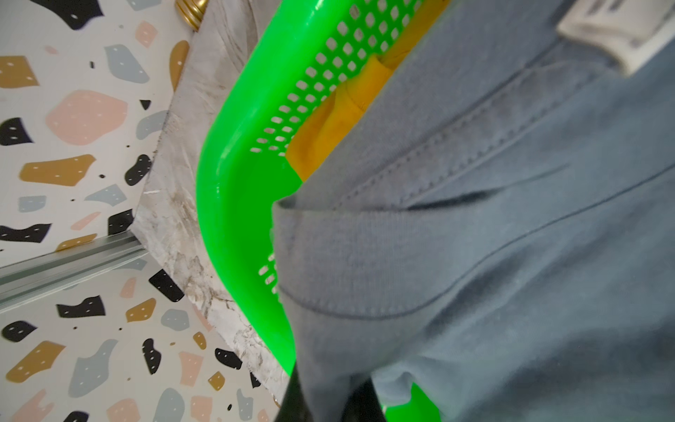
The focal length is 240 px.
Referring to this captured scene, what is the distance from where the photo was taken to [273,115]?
0.409 ft

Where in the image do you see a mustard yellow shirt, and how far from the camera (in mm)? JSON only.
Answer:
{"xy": [328, 120], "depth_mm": 136}

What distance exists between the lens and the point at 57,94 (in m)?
0.20

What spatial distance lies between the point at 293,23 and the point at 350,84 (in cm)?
4.0

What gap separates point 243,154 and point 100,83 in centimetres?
20.7

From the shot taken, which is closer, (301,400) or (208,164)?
(301,400)

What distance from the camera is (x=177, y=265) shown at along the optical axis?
33.4cm

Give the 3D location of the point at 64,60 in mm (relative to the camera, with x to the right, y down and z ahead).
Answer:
(-221, -120, 193)

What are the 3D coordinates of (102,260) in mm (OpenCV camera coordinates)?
(-334, 59, 340)

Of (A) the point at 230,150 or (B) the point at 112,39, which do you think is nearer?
(A) the point at 230,150

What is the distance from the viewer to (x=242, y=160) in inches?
5.38

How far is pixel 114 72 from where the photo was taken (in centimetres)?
22.2

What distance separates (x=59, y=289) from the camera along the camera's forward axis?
1.005 feet

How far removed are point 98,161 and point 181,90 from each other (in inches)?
4.98

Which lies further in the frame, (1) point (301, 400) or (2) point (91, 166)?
(2) point (91, 166)

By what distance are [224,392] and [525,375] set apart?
0.40 meters

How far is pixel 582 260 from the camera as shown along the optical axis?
8.6cm

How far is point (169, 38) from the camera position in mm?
230

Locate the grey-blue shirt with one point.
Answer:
(474,256)
